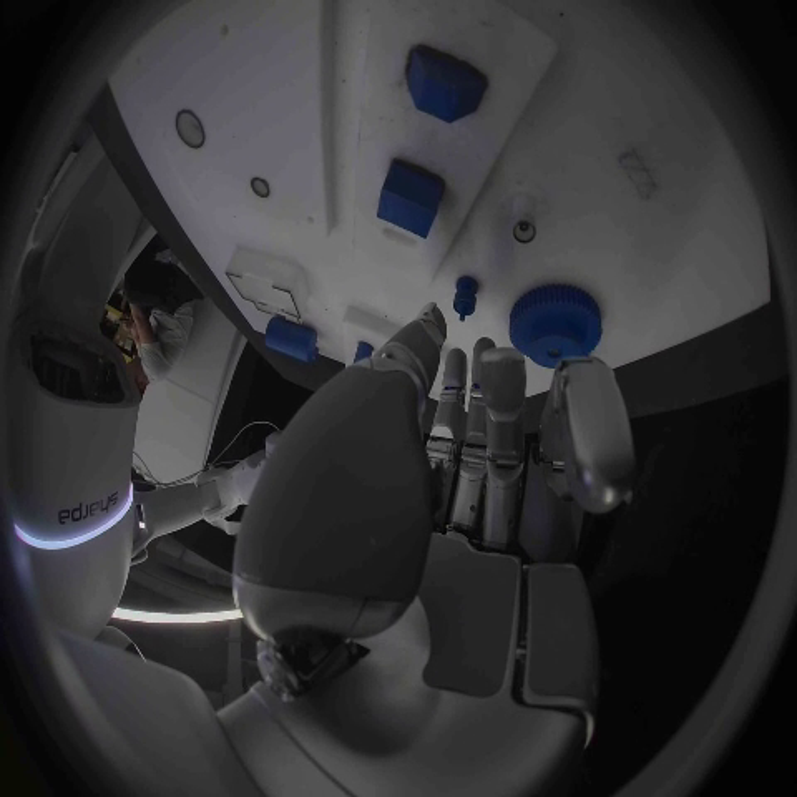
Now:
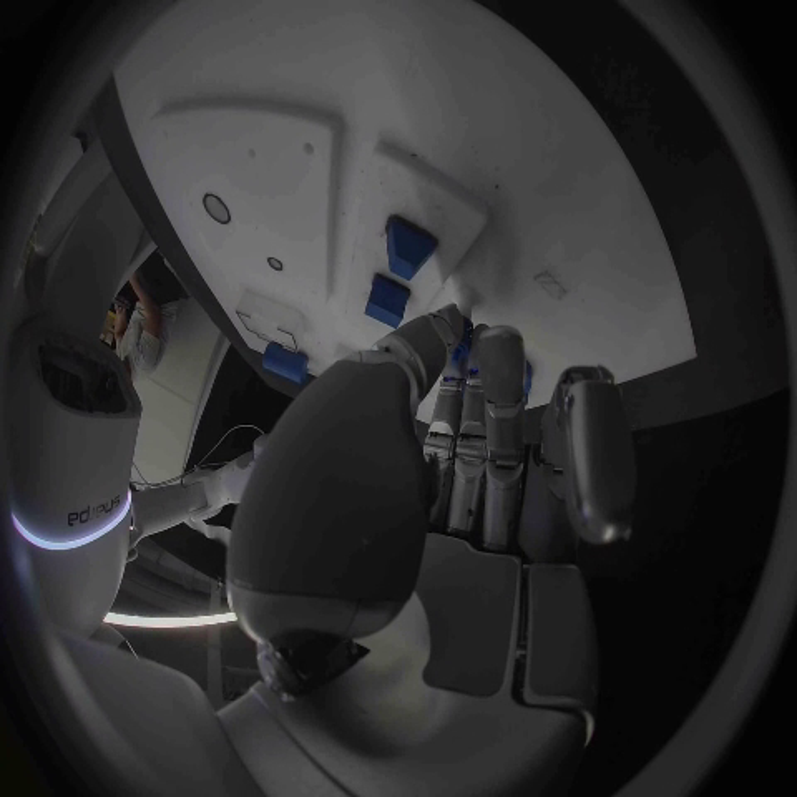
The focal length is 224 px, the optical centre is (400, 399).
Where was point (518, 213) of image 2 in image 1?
[594, 53]
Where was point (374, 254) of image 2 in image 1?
[389, 124]
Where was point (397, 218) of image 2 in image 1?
[423, 49]
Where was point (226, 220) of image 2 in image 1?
[201, 140]
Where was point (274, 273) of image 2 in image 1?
[261, 202]
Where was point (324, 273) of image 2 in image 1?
[321, 180]
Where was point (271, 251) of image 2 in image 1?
[255, 169]
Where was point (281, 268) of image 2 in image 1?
[268, 192]
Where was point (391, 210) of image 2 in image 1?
[412, 38]
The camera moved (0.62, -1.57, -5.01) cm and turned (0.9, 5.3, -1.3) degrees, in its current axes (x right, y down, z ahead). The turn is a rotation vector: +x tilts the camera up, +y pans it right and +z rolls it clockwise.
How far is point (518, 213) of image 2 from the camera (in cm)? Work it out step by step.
In image 1: (594, 53)
Lens distortion: too large to triangulate
Depth ≈ 7.4 cm
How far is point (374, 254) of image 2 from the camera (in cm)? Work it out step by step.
In image 1: (389, 124)
Lens distortion: too large to triangulate
Depth ≈ 10.6 cm
